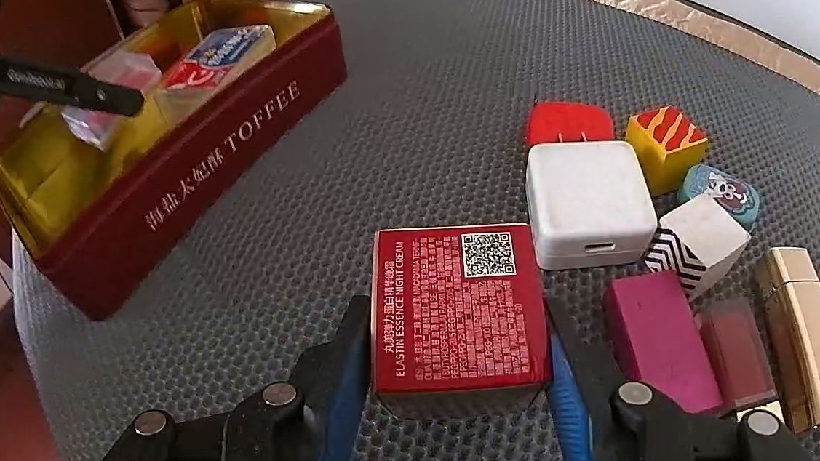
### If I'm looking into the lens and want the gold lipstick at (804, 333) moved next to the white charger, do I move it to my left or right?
Right

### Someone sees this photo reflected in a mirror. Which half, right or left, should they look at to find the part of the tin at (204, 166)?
Right

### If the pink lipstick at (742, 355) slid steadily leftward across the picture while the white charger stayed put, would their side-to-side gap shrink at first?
Yes

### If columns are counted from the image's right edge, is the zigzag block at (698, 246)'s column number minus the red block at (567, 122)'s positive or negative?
Negative

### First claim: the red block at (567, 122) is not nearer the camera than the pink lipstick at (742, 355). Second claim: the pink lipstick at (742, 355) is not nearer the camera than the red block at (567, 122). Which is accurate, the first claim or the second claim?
The first claim

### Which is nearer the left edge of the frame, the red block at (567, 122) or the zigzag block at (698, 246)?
The red block

